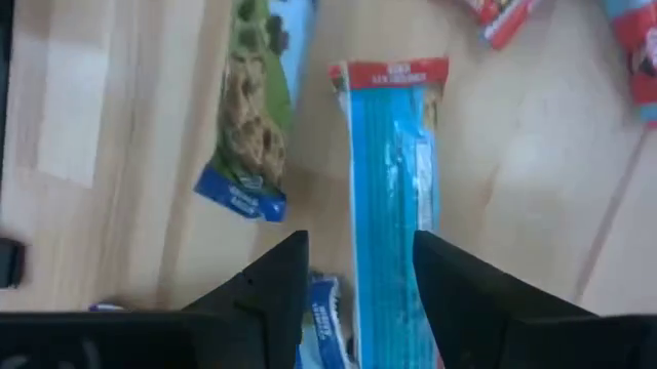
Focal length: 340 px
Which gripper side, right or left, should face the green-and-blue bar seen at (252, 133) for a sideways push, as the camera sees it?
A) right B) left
B
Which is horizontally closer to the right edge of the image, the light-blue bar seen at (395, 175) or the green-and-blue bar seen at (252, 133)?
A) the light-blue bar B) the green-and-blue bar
A
